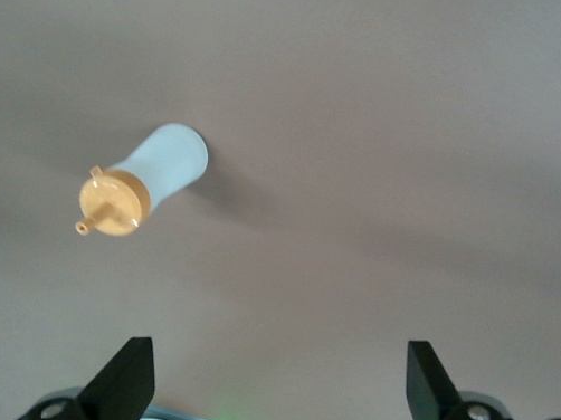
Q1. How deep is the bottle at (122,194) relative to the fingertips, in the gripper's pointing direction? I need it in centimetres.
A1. 19.0

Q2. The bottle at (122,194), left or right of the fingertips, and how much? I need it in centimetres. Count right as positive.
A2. -14.0

